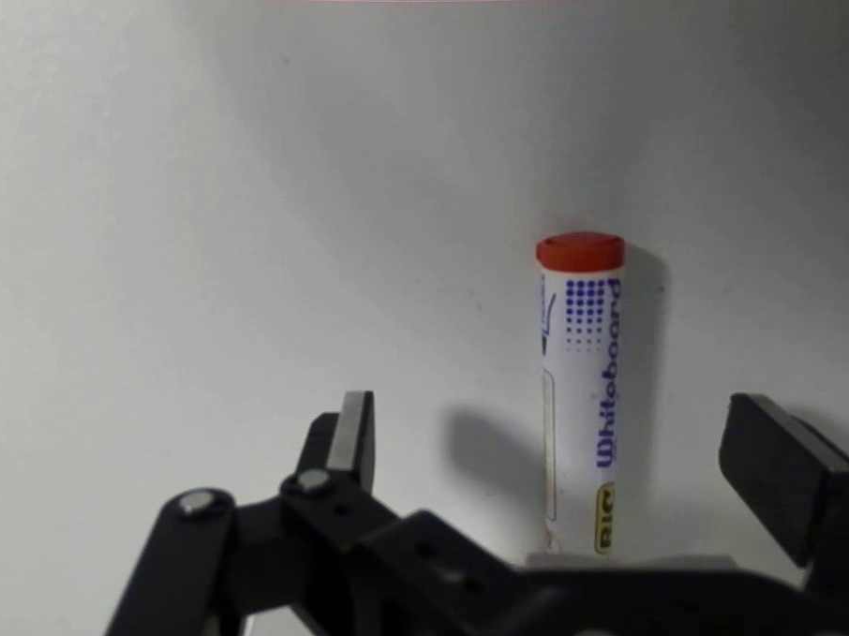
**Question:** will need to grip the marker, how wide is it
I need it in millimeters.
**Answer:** around 20 millimeters

